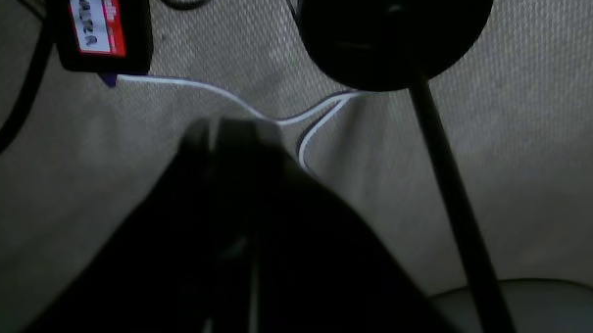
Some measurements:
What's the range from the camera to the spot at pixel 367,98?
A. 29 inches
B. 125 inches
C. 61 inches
A
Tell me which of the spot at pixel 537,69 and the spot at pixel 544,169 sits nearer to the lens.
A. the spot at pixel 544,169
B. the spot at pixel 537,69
B
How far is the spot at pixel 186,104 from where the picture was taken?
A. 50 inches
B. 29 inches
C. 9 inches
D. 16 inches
B
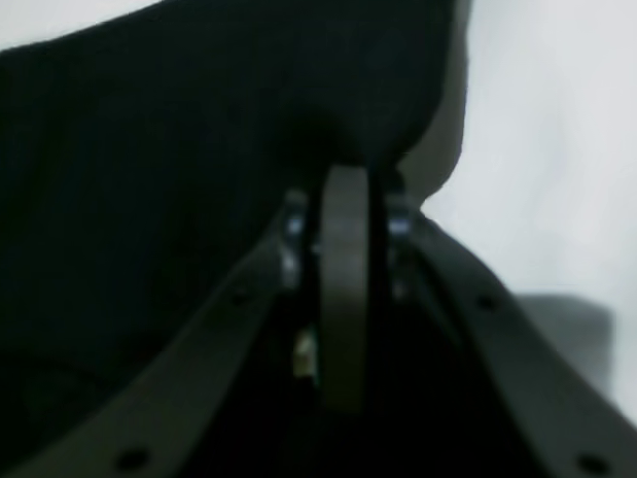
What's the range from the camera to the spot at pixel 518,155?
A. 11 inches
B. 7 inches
B
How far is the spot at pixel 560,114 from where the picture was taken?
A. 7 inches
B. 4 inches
A
